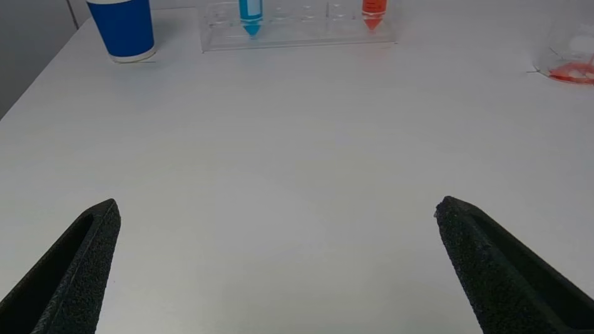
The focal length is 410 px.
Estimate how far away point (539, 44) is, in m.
0.467
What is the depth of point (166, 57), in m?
0.509
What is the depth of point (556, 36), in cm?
43.8
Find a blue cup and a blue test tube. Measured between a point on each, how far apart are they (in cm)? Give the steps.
Blue cup: pixel (126, 25), depth: about 46.9 cm
Blue test tube: pixel (251, 20), depth: about 50.7 cm
Difference in the image plane: about 14.8 cm
Depth difference = 50.7 - 46.9 = 3.8 cm
Straight-line distance = sqrt(difference in the image plane^2 + depth difference^2) = sqrt(14.8^2 + 3.8^2) = 15.3 cm
